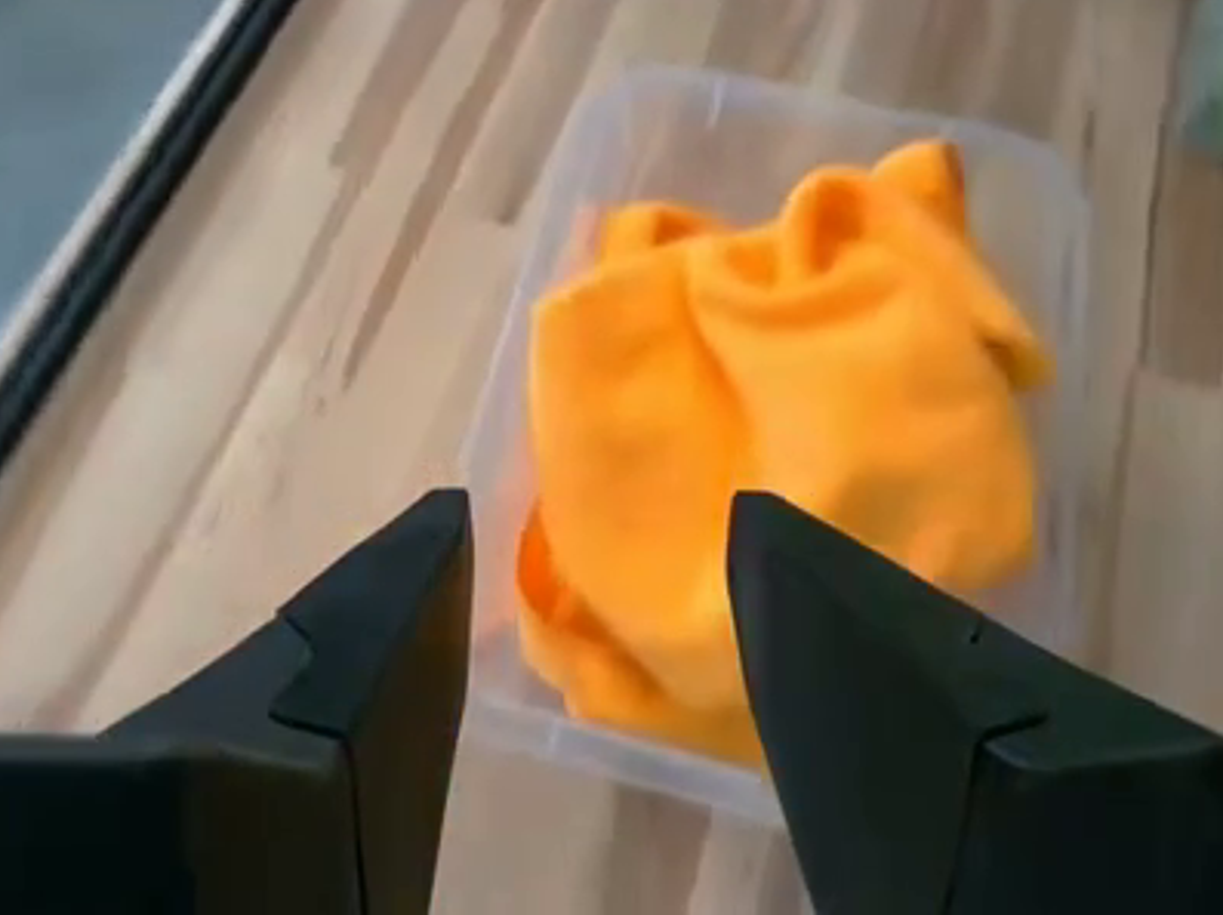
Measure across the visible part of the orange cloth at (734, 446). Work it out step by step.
True span ≈ 14.7 cm
Edges: (532, 436), (1030, 462)
Apparent span = √((1030 - 532)² + (462 - 436)²) = 499 px
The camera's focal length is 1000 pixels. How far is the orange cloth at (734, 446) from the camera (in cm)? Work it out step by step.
Distance from the camera = focal length × true span / apparent span = 1000 × 14.7 / 499 = 29.5 cm
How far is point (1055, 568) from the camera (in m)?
0.447
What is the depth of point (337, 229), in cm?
53.8
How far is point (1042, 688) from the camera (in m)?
0.064
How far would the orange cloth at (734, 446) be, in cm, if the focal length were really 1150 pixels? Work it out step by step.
Distance from the camera = focal length × true span / apparent span = 1150 × 14.7 / 499 = 33.9 cm
